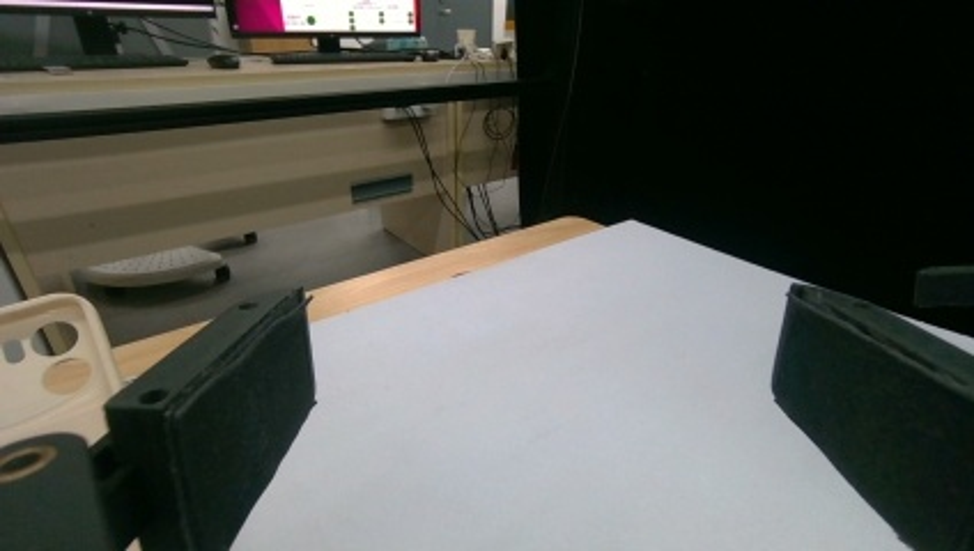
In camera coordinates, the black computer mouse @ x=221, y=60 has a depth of 1299 mm.
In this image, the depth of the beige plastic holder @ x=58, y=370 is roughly 243 mm.
